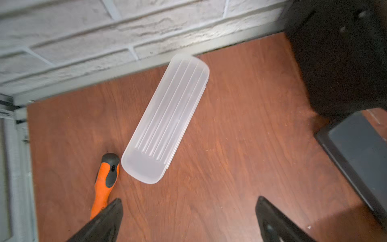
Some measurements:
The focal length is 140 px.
Fingertips to the ribbed frosted pencil case located at (165,119), what's the distance? about 17.6 cm
Quick sanity check: is the orange-handled screwdriver located at (105,180) closer than 8 cm to the end effector tips? True or false? false
